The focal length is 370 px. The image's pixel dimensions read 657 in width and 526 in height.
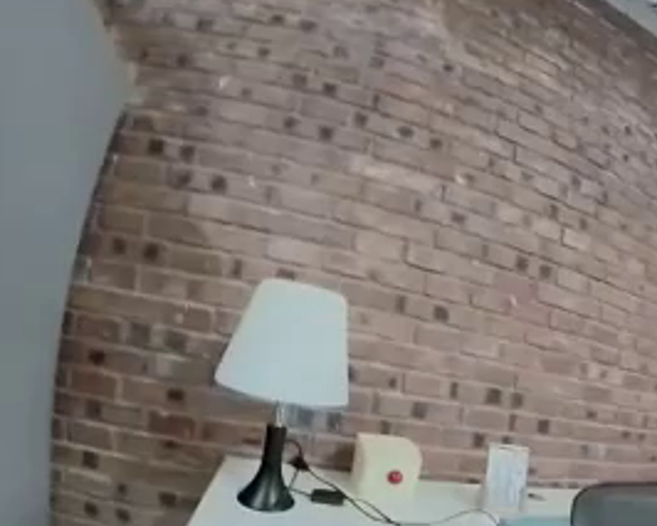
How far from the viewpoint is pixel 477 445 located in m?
0.77

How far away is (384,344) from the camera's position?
31.10 inches

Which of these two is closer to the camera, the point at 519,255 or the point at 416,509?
the point at 416,509

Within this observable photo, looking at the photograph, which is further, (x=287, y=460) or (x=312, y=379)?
(x=287, y=460)

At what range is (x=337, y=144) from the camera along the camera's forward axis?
0.86 m

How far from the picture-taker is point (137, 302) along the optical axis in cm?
74.6

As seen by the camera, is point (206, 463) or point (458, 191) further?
point (458, 191)

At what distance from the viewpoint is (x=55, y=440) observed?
0.67m

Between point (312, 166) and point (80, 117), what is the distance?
459 mm

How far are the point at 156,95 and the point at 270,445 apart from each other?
31.17 inches

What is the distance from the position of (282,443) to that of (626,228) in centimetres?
114.3

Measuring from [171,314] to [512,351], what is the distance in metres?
0.79

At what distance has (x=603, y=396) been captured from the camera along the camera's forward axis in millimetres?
843

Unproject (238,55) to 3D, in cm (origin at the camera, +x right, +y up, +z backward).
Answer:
(-21.6, 49.4, -87.8)

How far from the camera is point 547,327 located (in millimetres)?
853

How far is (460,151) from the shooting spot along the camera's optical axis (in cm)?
90.6

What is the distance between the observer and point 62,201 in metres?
0.62

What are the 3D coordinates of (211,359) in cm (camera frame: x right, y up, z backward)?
(-24.4, -18.9, -74.1)

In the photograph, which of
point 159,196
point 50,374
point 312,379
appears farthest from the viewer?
point 159,196

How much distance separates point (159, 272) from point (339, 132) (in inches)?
19.48

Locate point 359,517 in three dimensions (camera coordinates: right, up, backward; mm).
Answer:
(41, -403, -502)

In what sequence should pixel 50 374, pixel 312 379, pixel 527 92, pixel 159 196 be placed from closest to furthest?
pixel 312 379, pixel 50 374, pixel 159 196, pixel 527 92

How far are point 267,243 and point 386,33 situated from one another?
635 mm
